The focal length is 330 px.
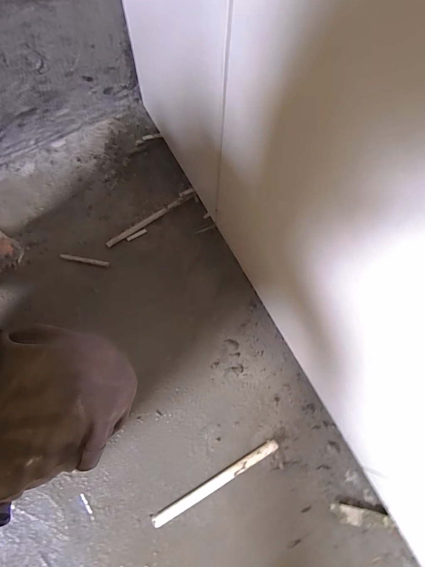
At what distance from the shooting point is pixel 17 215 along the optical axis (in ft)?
2.588

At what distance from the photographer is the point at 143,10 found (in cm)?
67.2

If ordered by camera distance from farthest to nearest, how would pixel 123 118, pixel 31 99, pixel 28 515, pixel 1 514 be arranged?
pixel 123 118 > pixel 31 99 > pixel 28 515 > pixel 1 514

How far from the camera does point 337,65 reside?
1.126ft

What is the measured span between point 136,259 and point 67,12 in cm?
44.3

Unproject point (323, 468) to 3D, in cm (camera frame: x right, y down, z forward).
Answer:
(22.6, 37.6, 61.9)

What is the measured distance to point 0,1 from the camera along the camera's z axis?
585 mm

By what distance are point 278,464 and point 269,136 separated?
0.585 metres

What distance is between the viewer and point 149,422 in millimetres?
644

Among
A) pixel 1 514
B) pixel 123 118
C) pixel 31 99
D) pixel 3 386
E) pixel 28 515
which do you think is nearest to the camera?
pixel 3 386

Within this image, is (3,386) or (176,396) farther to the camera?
(176,396)

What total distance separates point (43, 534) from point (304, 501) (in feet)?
1.648

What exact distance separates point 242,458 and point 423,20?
0.650 meters

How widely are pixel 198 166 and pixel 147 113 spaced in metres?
0.239

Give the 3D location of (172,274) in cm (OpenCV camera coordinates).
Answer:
(-9.0, -1.5, 74.7)

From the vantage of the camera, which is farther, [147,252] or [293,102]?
[147,252]

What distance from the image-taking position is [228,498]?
1.972 feet

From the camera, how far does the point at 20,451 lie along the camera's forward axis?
318mm

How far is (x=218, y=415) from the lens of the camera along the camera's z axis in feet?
2.154

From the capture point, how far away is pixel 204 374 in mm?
683

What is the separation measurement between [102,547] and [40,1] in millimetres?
962

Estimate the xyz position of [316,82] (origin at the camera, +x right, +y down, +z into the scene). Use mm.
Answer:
(112, -210, 377)

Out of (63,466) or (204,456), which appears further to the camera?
(204,456)
